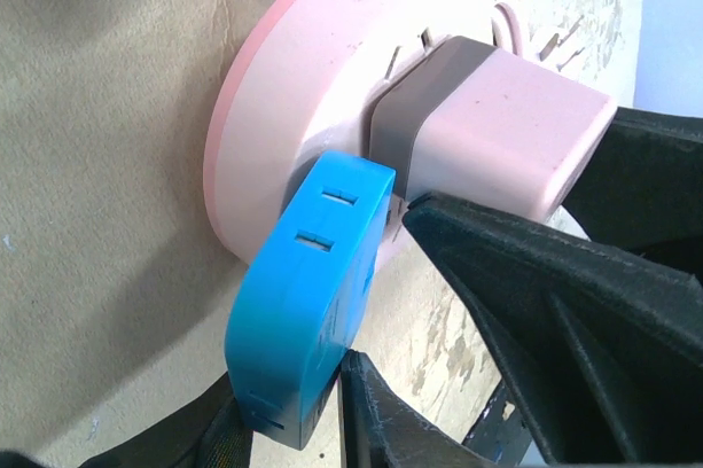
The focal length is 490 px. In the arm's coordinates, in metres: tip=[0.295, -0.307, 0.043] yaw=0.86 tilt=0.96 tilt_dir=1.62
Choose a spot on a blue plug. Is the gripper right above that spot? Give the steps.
Blue plug: at (299, 303)
Where the gripper would land: (231, 330)
Offset right in the picture ~ -0.039 m (measured parallel to the ground, though from here the point appears right of the landing spot)
Offset up in the picture ~ 0.035 m
Picture right, in the arm's axes = (cos(yaw), sin(yaw)) = (cos(0.86), sin(0.86)) = (0.652, 0.758)
Picture up, in the arm's axes = (-sin(yaw), cos(yaw)) = (-0.758, 0.652)
Move = offset right * picture right + offset up * picture up = -0.039 * (0.652, 0.758) + 0.035 * (-0.758, 0.652) = (-0.052, -0.007) m
Target = tip + move = (0.295, -0.307) + (-0.052, -0.007) = (0.243, -0.314) m
Distance to move = sqrt((-0.052)**2 + (-0.007)**2) = 0.052 m
Lined up (within 0.02 m)? 0.052 >= 0.02, so no
